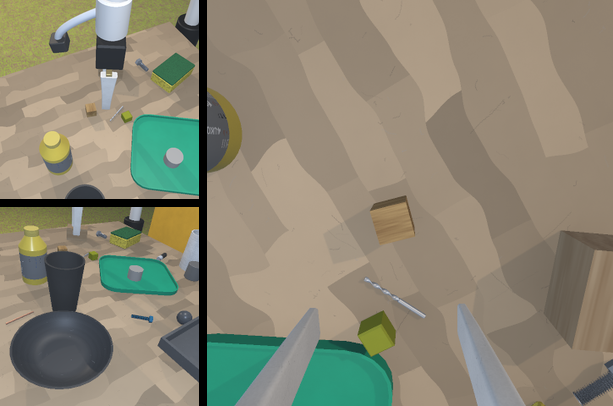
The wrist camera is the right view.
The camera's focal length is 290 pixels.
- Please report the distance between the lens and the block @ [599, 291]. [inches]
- Depth: 7.2 inches.
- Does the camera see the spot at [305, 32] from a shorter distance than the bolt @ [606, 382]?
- Yes
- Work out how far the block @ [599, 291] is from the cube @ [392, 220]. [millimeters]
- The distance is about 137 millimeters.
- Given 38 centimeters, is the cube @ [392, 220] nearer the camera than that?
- Yes
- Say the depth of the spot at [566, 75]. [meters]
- I'd say 0.195 meters.
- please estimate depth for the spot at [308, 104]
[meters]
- Its depth is about 0.198 meters.
